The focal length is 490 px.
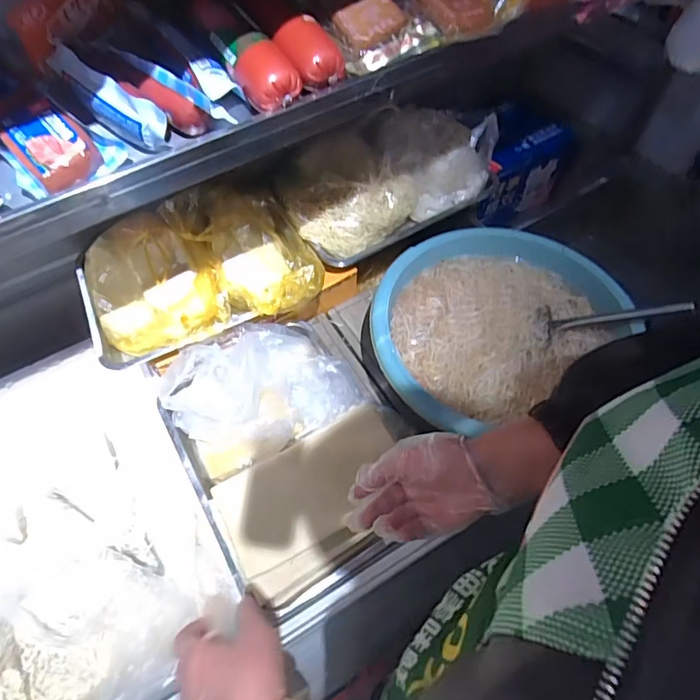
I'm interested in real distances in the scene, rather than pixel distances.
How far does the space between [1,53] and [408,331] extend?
24.73 inches

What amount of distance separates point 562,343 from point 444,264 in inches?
8.68

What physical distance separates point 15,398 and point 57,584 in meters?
0.359

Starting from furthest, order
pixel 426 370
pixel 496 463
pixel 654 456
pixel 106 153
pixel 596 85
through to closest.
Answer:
pixel 596 85
pixel 426 370
pixel 106 153
pixel 496 463
pixel 654 456

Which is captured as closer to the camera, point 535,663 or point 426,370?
point 535,663

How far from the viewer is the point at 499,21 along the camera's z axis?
582mm

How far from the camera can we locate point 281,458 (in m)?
0.707

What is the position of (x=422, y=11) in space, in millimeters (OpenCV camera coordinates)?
(86, -411, 575)

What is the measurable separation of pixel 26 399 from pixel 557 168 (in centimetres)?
119.5

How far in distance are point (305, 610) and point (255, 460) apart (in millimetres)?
201

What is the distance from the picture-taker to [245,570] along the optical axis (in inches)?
24.88

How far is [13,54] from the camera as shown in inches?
17.91

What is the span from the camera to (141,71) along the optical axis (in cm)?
48.0

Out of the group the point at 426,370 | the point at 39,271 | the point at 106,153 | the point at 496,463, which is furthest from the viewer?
the point at 39,271

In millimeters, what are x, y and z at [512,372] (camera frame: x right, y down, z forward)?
(233, 29, 760)

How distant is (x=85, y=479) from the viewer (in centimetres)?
84.4

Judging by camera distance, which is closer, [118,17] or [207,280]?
[118,17]

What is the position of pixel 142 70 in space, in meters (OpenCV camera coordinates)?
(-0.220, -0.296, 0.475)

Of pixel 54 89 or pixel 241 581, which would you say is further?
pixel 241 581

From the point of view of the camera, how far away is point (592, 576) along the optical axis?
0.671 feet

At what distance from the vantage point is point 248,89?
502mm

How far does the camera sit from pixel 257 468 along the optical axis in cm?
69.8

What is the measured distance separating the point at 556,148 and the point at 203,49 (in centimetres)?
85.6
